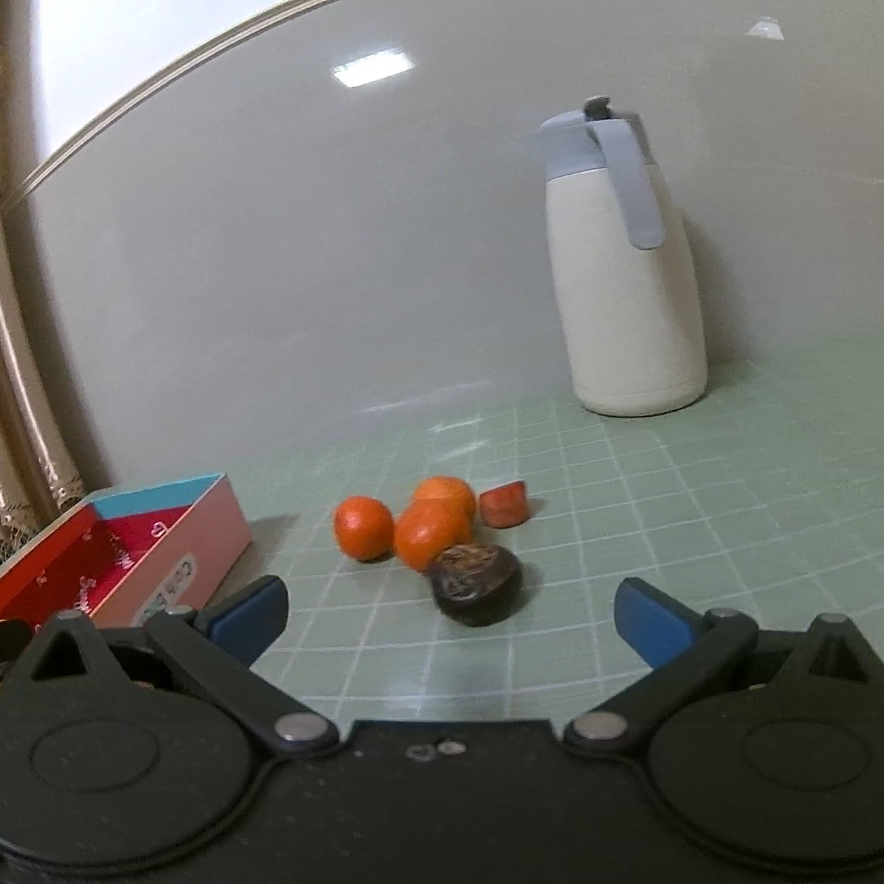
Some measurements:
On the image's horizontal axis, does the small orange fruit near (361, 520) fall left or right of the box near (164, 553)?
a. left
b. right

b

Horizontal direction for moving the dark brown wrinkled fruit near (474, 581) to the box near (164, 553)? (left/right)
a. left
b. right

a

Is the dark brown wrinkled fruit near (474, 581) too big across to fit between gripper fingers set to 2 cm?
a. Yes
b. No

a

